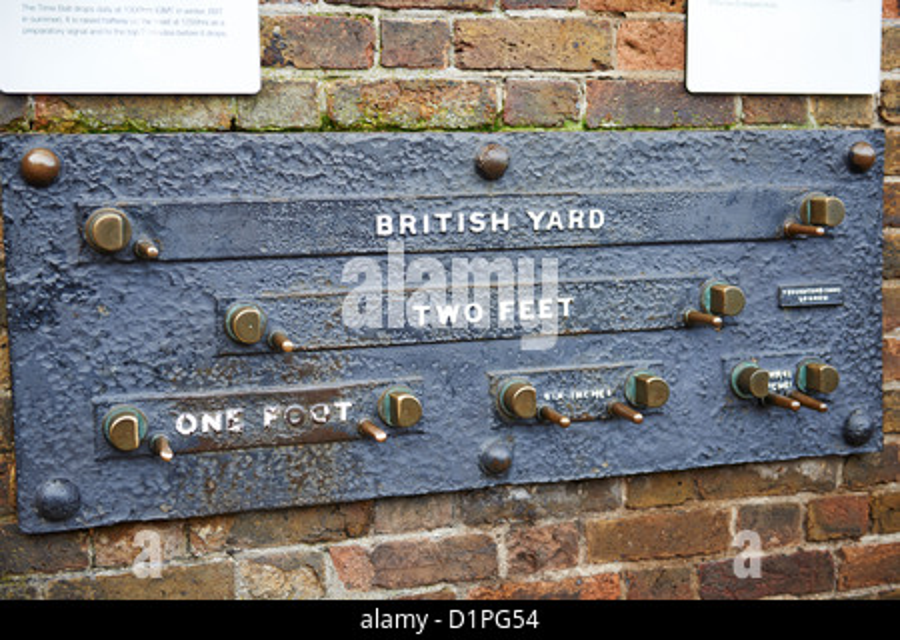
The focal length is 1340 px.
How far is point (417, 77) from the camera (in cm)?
177.5
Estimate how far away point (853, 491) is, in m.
1.984
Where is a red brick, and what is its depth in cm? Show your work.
Position in the image: (413, 105)
Opposite edges: (329, 103), (495, 105)
Size in the image = sqrt((495 - 329)^2 + (105 - 103)^2) = 166 px
True size ≈ 22.0 cm
Depth = focal length * true size / size in the image = 1340 * 22.0 / 166 = 177.6 cm
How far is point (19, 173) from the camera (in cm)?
162.7
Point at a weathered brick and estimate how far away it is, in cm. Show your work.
Position in the image: (133, 113)
Opposite edges: (35, 115), (233, 113)
Size in the image = sqrt((233 - 35)^2 + (115 - 113)^2) = 198 px
True size ≈ 24.9 cm
Depth = focal length * true size / size in the image = 1340 * 24.9 / 198 = 168.5 cm
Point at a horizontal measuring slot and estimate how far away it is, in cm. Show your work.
Position in the image: (451, 223)
Opposite edges: (79, 223), (799, 205)
Size in the image = sqrt((799 - 79)^2 + (223 - 205)^2) = 720 px
True size ≈ 94.3 cm
Depth = focal length * true size / size in the image = 1340 * 94.3 / 720 = 175.5 cm
